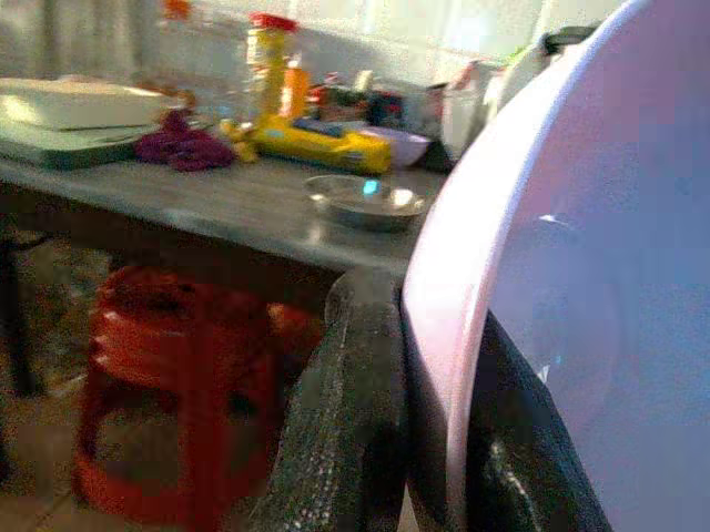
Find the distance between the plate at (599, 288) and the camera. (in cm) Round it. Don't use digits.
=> Thirteen centimetres.
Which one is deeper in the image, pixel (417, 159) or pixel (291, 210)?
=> Pixel (417, 159).
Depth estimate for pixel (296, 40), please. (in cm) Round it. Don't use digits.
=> One hundred four centimetres.
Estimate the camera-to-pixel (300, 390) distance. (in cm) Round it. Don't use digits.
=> Six centimetres.
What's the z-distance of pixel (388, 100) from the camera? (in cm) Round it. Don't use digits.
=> Ninety-eight centimetres.
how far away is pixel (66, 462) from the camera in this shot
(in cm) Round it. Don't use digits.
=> Ninety-six centimetres.
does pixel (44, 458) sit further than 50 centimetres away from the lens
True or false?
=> True.
